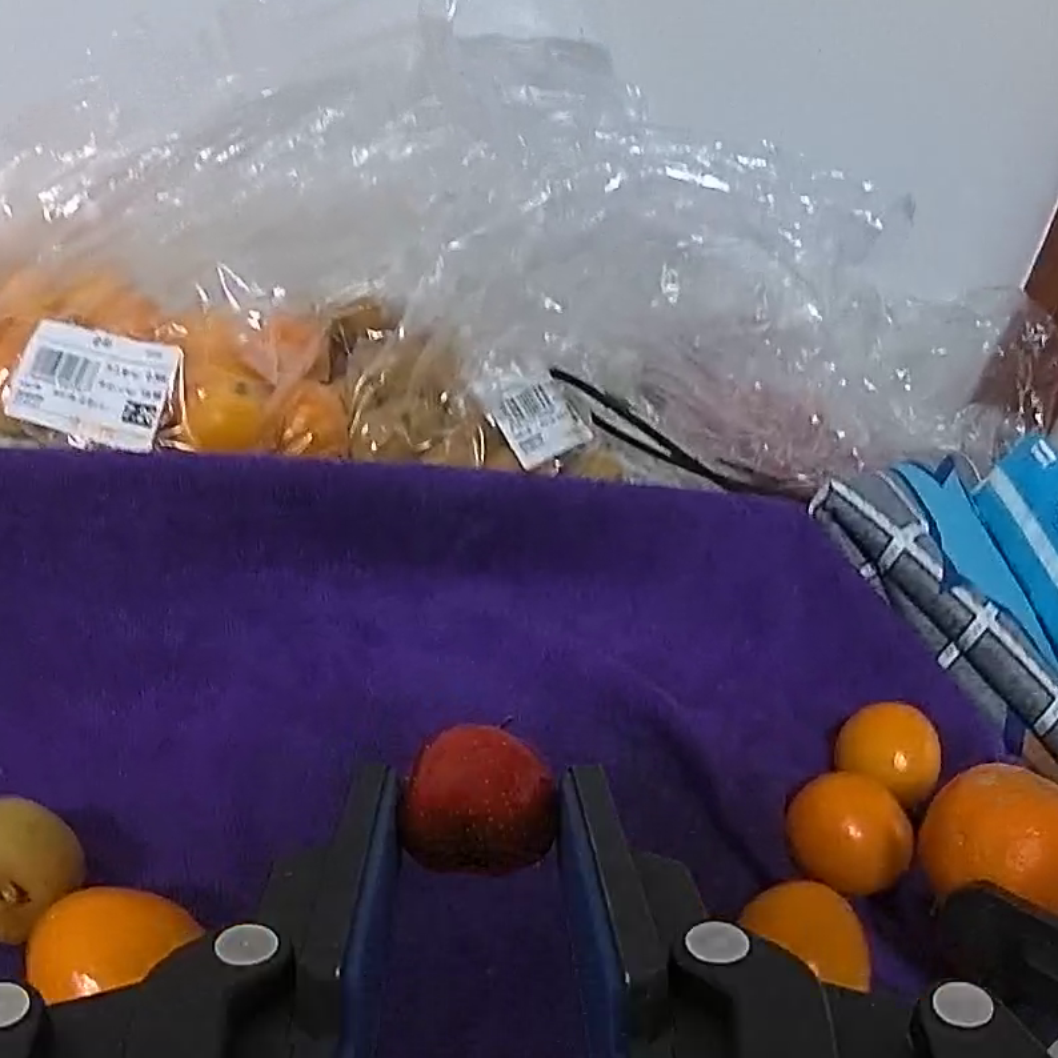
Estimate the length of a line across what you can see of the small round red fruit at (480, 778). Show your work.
True size ~ 2.1 cm
Edges: (473, 871), (484, 727)
Size in the image = sqrt((484 - 473)**2 + (871 - 727)**2) = 144 px
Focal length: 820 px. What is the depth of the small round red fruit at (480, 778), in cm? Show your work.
Depth = focal length * true size / size in the image = 820 * 2.1 / 144 = 12.0 cm
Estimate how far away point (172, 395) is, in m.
0.246
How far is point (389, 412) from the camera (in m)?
0.284
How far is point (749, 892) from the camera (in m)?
0.188
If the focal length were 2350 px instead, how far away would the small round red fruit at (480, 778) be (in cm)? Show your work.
Depth = focal length * true size / size in the image = 2350 * 2.1 / 144 = 34.3 cm
